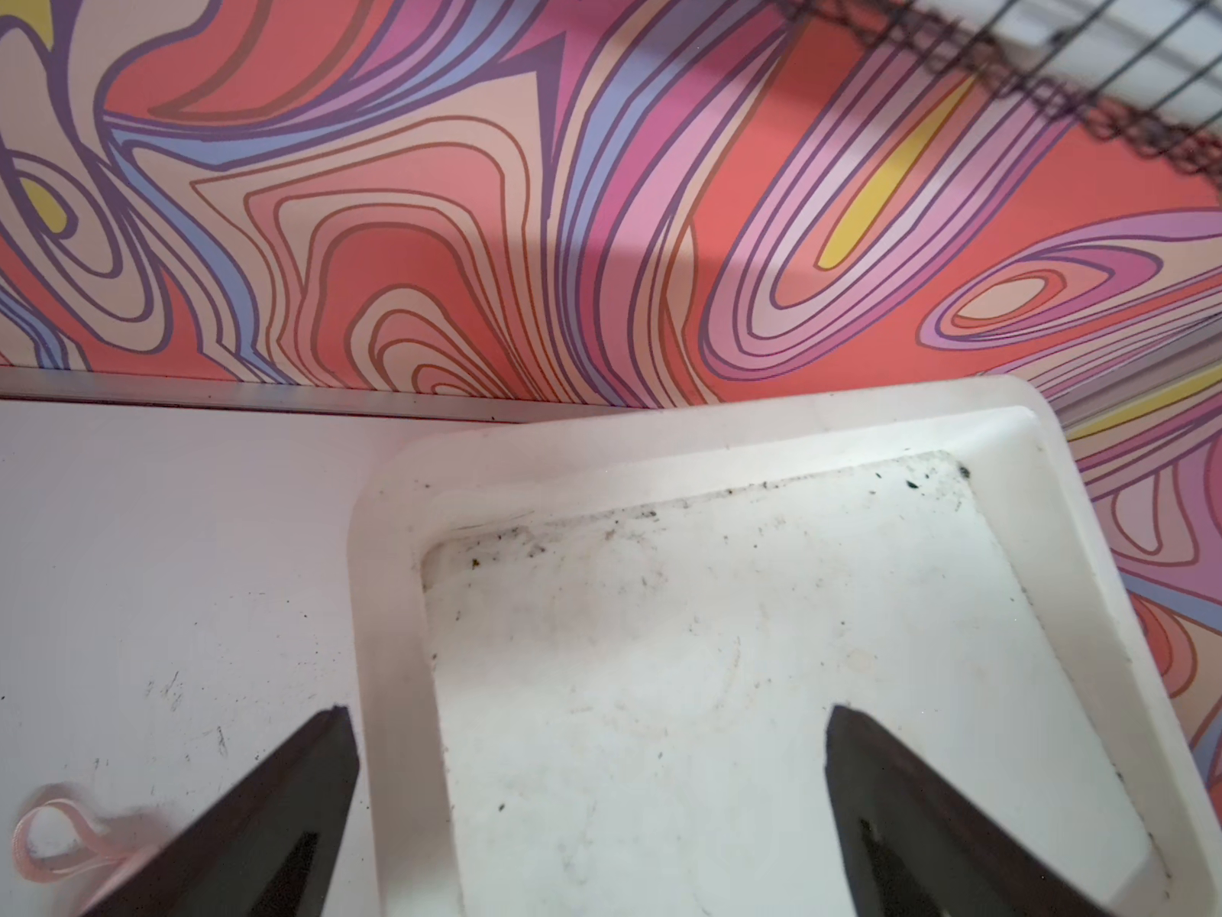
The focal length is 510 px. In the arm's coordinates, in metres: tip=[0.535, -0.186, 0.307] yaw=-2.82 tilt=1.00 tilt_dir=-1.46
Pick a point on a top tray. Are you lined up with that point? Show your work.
Top tray: at (722, 420)
Spot straight below the gripper: (529, 742)
Offset right in the image ≈ 0.050 m
Offset up in the image ≈ 0.083 m
Image right, in the arm's axes = (cos(yaw), sin(yaw)) = (cos(-2.82), sin(-2.82)) = (-0.949, -0.316)
Image up, in the arm's axes = (-sin(yaw), cos(yaw)) = (0.316, -0.949)
Move = offset right × image right + offset up × image up = 0.050 × (-0.949, -0.316) + 0.083 × (0.316, -0.949) = (-0.021, -0.095) m
New position = tip + move = (0.535, -0.186) + (-0.021, -0.095) = (0.514, -0.281) m
Distance to move = √((-0.021)² + (-0.095)²) = 0.097 m
Lined up (within 0.02 m)? 0.097 ≥ 0.02, so no
